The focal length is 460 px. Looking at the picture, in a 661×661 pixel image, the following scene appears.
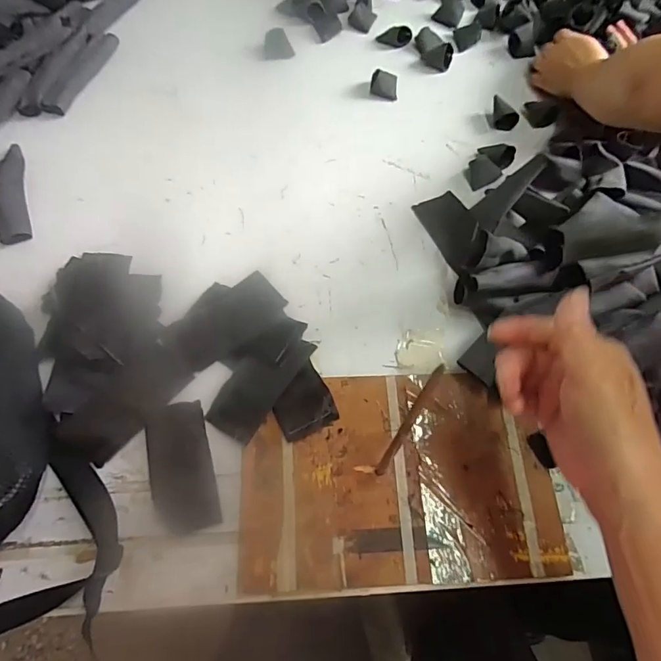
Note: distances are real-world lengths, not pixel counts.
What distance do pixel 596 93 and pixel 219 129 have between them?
0.439m

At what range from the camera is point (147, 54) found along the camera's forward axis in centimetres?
64.3

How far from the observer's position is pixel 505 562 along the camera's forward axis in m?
0.379

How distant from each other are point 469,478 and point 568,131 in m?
0.486

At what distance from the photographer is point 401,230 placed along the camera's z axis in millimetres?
534

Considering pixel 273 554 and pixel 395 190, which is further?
pixel 395 190

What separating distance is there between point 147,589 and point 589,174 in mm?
630

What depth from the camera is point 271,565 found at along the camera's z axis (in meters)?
0.372

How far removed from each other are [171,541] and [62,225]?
0.365 meters

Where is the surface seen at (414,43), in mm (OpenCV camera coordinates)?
(125, -426, 680)

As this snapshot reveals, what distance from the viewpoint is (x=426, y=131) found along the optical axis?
612 millimetres

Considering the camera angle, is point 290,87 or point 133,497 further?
point 290,87

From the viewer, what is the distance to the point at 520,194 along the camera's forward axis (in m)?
0.525

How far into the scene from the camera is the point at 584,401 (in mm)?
256

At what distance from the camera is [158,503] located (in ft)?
1.298

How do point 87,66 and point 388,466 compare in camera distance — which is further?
point 87,66

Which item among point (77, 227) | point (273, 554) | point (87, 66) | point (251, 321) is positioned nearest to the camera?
point (273, 554)

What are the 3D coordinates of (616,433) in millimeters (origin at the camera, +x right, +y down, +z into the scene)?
(153, 55, 245)

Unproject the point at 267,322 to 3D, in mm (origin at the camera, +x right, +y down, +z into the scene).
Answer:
(-64, -8, 462)

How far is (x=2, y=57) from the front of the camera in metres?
0.571

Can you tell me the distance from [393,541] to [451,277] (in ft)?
0.920

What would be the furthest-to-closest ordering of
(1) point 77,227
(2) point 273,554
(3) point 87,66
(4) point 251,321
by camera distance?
(3) point 87,66 > (1) point 77,227 > (4) point 251,321 > (2) point 273,554

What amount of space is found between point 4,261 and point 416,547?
507 millimetres
